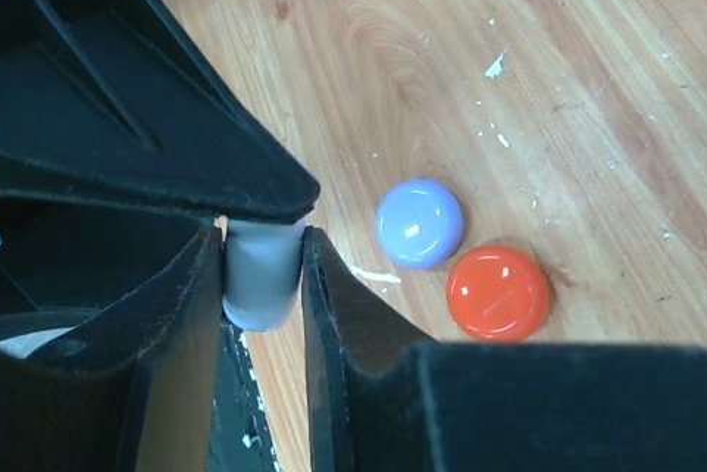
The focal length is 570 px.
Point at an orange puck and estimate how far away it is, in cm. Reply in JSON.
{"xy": [496, 288], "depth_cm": 27.7}
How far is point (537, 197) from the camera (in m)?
0.292
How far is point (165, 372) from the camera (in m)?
0.074
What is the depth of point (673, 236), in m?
0.253
